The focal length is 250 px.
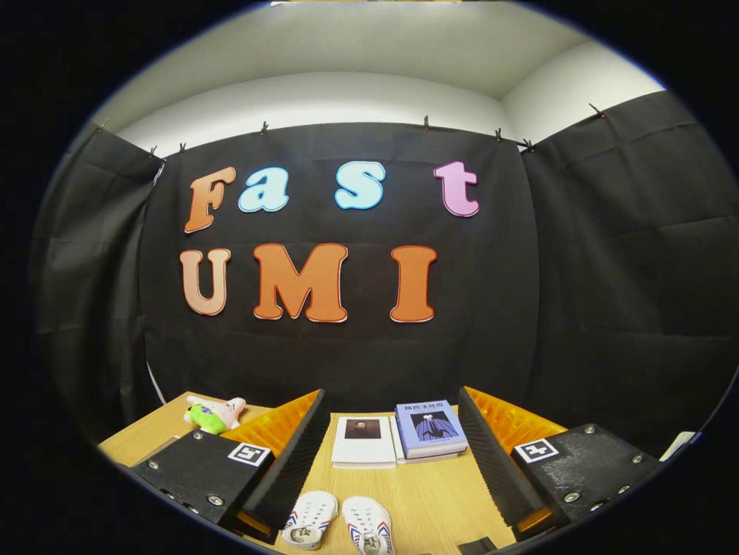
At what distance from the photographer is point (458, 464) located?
410 millimetres

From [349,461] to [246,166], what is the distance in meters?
1.270

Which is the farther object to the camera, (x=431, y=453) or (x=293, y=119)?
(x=293, y=119)

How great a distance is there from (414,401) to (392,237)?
703 millimetres

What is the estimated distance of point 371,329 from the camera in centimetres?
85.6

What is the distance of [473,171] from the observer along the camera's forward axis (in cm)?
93.6

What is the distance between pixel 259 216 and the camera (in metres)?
0.907

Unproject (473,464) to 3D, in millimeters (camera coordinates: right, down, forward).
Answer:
(230, 507, 397)

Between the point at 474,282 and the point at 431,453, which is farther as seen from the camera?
the point at 474,282

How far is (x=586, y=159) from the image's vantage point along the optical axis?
58.7cm

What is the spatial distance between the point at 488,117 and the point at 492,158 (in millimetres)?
450

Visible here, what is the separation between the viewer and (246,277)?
2.887 feet

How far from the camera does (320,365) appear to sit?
0.844 metres

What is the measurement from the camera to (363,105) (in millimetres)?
1044

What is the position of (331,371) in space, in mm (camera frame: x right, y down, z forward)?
(-143, 384, 841)

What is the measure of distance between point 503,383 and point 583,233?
2.445 feet

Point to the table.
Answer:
(426, 493)

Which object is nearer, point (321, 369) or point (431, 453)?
point (431, 453)
